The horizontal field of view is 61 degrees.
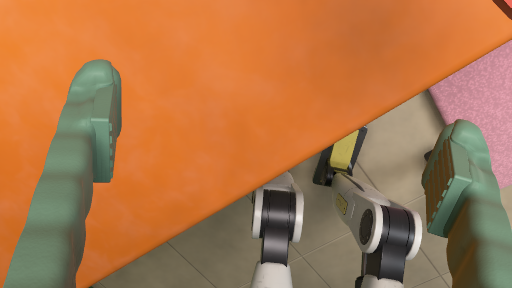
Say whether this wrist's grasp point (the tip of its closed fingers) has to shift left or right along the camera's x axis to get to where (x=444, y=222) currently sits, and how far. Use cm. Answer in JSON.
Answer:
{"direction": "right", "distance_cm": 5.5}

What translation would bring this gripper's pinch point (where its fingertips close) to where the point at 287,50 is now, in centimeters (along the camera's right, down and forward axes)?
(2.1, -8.2, 23.9)

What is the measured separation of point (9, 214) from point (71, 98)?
468 mm

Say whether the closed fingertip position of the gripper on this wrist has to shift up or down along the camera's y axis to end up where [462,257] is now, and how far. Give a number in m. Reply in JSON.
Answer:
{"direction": "down", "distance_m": 0.041}

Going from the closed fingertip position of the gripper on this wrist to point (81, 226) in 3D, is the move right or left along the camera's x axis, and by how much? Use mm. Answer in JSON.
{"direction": "left", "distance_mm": 53}

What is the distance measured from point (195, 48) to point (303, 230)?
3.680ft

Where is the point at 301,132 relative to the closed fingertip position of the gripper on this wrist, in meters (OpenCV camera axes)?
(0.039, -0.004, 0.282)

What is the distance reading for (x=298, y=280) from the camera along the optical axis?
1567 millimetres

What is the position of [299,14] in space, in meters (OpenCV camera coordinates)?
(0.040, -0.119, 0.398)

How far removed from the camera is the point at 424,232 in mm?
1429

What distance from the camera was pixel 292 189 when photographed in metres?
0.859

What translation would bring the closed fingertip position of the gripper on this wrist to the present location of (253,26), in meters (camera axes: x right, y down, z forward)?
(-0.011, -0.102, 0.229)

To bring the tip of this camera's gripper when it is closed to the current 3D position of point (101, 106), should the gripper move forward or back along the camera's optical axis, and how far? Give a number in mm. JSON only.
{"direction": "back", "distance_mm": 36}

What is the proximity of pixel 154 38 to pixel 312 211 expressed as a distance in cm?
108.2

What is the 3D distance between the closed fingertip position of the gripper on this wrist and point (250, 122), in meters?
0.280

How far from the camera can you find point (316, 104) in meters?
0.442

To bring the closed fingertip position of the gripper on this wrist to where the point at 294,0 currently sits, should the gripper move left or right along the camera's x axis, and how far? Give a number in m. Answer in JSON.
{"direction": "right", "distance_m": 0.026}

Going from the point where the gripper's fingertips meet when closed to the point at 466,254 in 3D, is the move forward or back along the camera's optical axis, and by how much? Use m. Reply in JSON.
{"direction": "back", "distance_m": 0.054}

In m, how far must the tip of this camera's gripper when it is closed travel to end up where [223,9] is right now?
0.255

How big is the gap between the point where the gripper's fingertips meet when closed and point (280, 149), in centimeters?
29.4
